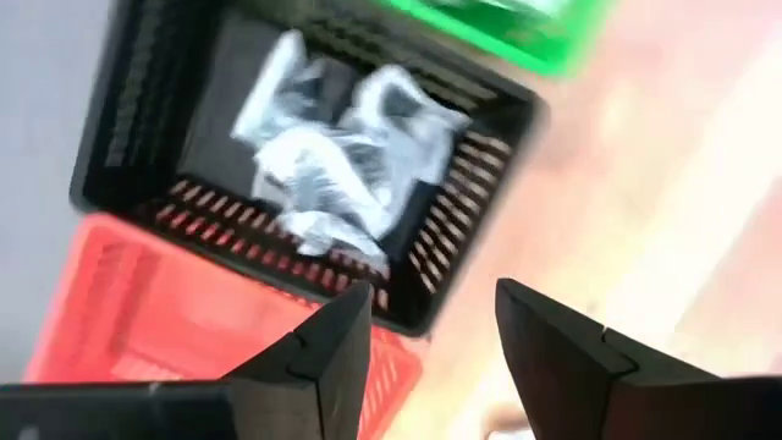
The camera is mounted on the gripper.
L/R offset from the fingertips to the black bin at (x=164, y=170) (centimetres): left 11.9
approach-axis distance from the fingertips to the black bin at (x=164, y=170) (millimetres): 87
